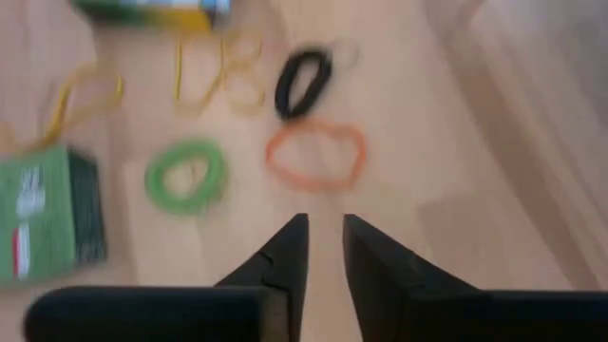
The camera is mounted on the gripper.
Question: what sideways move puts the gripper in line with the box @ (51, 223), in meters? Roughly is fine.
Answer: Roughly 0.15m to the left for the box @ (51, 223).

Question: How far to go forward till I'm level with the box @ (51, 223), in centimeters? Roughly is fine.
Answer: Around 5cm forward.

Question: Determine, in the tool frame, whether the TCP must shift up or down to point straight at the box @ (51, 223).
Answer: In gripper coordinates, the vertical direction toward the box @ (51, 223) is down.

